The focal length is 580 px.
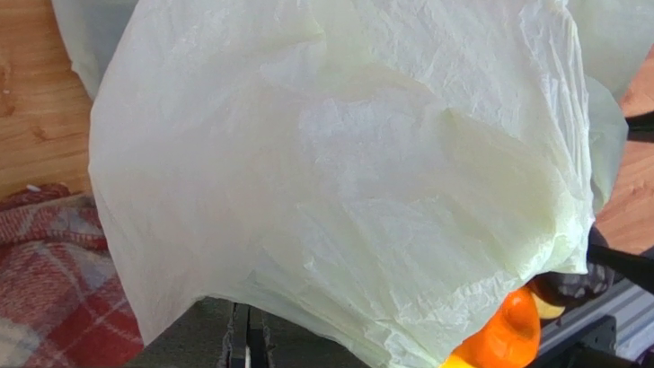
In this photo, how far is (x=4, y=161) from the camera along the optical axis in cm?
27.5

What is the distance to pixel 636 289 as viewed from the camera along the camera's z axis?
2.603 ft

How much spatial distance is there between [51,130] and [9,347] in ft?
0.365

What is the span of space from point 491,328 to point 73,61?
33.5 cm

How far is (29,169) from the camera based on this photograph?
0.930 feet

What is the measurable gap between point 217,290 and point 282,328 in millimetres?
26

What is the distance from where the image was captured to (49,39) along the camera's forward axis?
28.5 centimetres

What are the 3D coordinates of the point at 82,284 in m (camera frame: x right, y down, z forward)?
(-0.113, 0.046, 0.257)

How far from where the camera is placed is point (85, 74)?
0.293 m

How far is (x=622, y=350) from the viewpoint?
0.774 meters

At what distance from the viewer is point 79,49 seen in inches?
11.32

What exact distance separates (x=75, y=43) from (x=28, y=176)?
7.3 centimetres

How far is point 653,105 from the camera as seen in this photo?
30.23 inches

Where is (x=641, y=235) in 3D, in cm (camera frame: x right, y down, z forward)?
(39.5, 6.6, 79.0)
